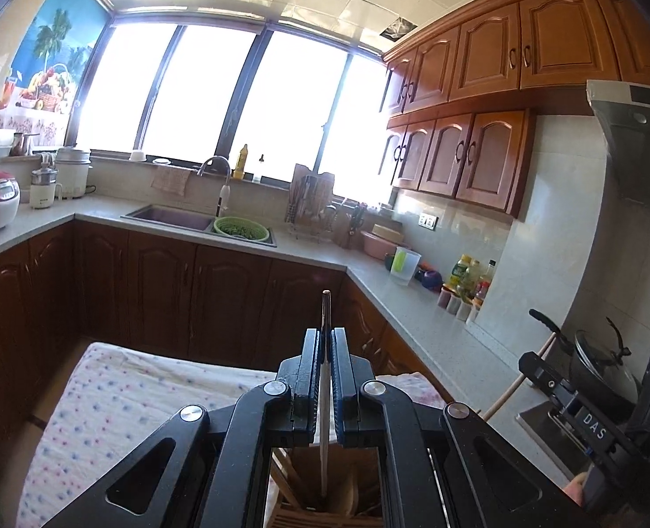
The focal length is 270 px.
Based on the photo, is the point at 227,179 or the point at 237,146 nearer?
the point at 227,179

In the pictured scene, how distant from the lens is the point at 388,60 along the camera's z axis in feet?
5.116

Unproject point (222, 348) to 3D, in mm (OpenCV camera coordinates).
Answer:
(-543, 448, 1317)

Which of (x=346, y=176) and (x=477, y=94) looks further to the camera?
(x=346, y=176)

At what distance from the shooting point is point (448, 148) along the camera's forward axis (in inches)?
43.77

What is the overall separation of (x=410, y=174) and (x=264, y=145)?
3.265ft

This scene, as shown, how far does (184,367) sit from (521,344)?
93.1 cm

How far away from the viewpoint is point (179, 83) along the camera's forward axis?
1.409m

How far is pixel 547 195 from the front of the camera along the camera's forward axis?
655 mm

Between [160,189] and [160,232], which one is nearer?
[160,232]

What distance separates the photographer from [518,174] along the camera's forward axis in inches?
28.74

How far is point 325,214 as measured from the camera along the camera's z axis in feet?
5.188

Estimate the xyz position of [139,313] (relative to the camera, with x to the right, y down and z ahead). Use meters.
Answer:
(-0.943, 0.248, 1.135)

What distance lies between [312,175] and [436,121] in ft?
2.537

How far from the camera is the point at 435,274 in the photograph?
1324mm

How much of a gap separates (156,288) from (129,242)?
0.255 m

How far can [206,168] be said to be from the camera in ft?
5.054

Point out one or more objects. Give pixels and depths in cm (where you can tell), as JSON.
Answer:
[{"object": "floral cloth", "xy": [115, 396], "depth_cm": 31.0}, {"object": "thin metal chopstick", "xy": [325, 313]}, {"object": "wok", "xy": [600, 366]}, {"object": "wooden utensil holder", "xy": [326, 524]}]
